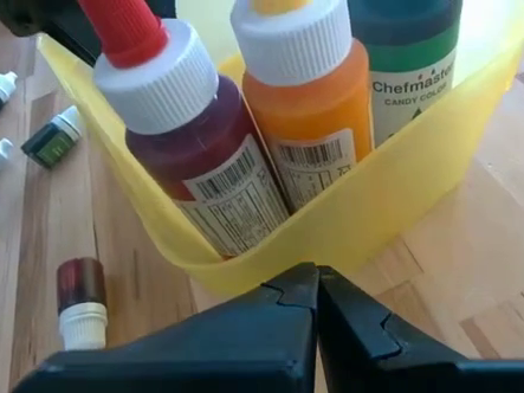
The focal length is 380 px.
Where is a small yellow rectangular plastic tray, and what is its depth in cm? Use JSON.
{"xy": [374, 203], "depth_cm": 12.2}
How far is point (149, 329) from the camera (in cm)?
15.9
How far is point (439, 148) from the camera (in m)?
0.129
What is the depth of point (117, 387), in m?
0.035
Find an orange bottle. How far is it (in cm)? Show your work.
Location: (305, 89)
Opposite edges: (250, 107), (368, 88)
Apparent size = √((368 − 250)² + (107 − 88)²) = 120 px
Actual size ≈ 3.2 cm
Depth = focal length × actual size ÷ apparent size = 380 × 3.2 ÷ 120 = 10.1 cm
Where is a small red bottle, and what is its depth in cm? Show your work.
Location: (193, 140)
Opposite edges: (126, 144), (235, 87)
Apparent size = √((235 − 126)² + (144 − 87)²) = 123 px
Actual size ≈ 3.1 cm
Depth = focal length × actual size ÷ apparent size = 380 × 3.1 ÷ 123 = 9.6 cm
